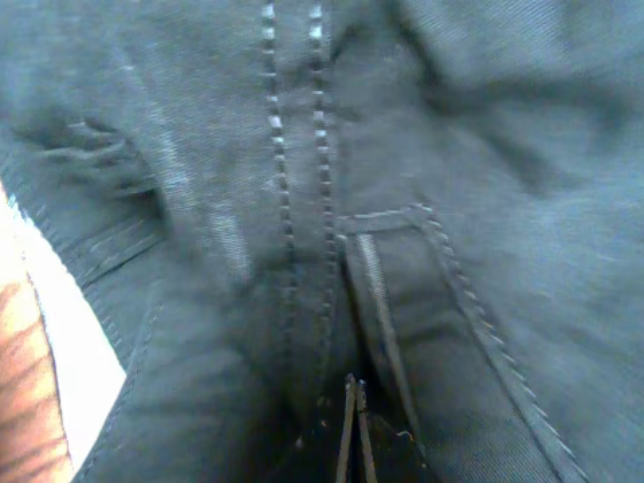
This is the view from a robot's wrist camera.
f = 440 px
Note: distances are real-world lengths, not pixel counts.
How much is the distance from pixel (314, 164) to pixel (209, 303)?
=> About 0.059 m.
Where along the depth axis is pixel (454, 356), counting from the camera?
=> About 0.138 m.
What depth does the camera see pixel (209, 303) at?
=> About 0.149 m.
